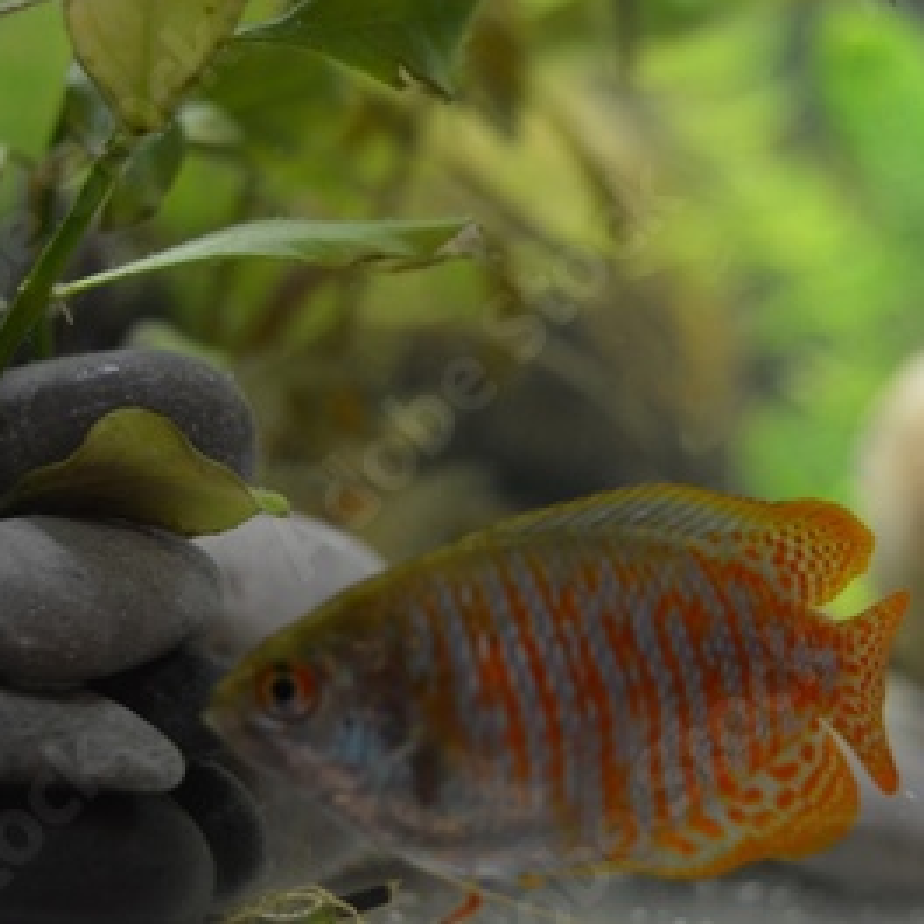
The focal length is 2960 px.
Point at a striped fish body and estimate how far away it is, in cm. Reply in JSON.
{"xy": [589, 691], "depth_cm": 25.3}
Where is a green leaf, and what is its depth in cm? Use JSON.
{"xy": [309, 246], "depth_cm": 28.6}
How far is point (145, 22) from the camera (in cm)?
27.1
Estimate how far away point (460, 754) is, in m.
0.248
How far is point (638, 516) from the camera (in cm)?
26.2
